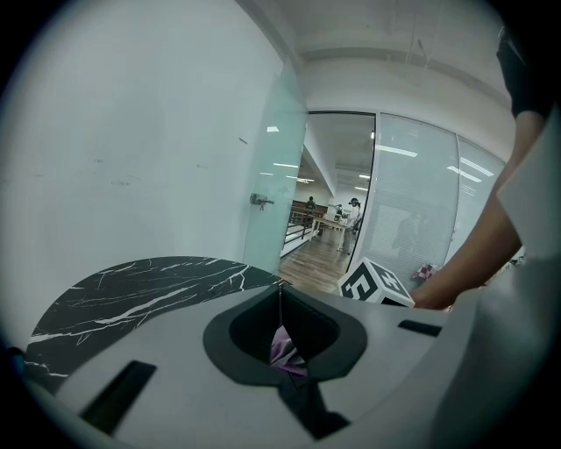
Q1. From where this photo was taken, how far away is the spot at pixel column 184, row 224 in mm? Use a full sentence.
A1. From where the picture was taken, the spot at pixel column 184, row 224 is about 635 millimetres away.

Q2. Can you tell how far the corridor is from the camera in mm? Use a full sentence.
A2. Looking through the camera, the corridor is about 3853 millimetres away.

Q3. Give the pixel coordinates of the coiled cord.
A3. I don't see any coiled cord in this image.

